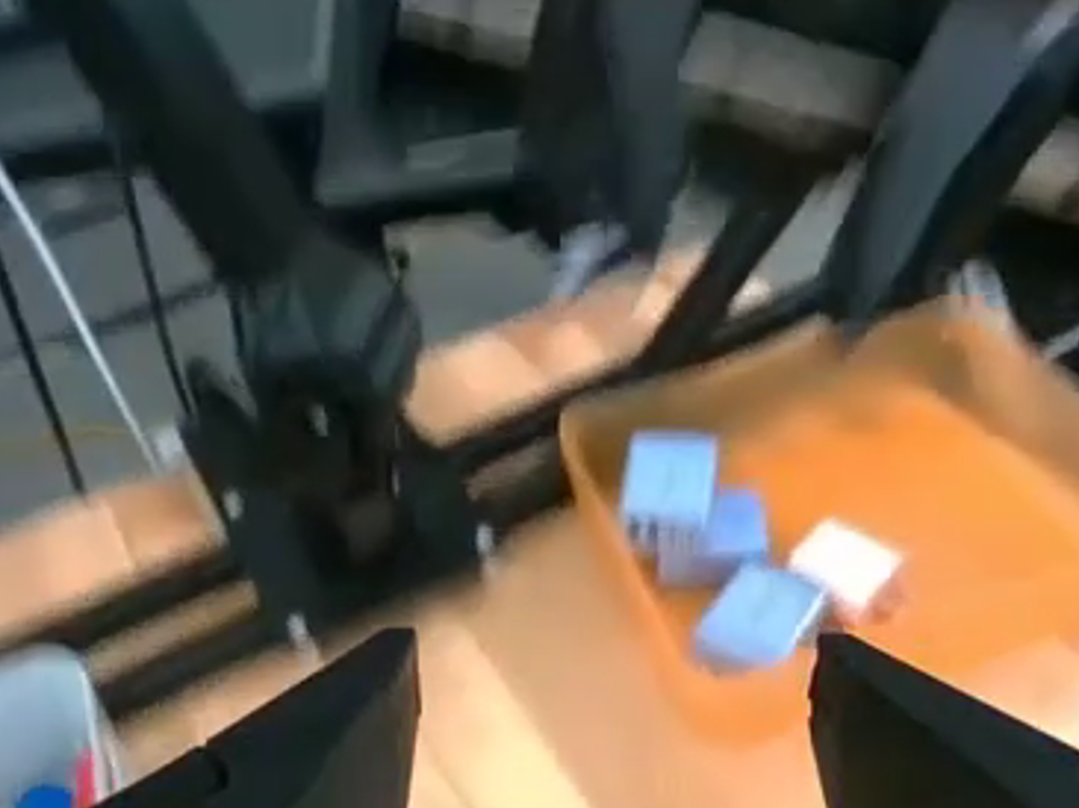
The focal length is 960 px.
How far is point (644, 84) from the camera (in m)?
0.174
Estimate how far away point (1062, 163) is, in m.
0.202
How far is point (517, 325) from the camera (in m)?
0.678
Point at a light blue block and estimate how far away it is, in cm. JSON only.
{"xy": [732, 544], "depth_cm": 47.8}
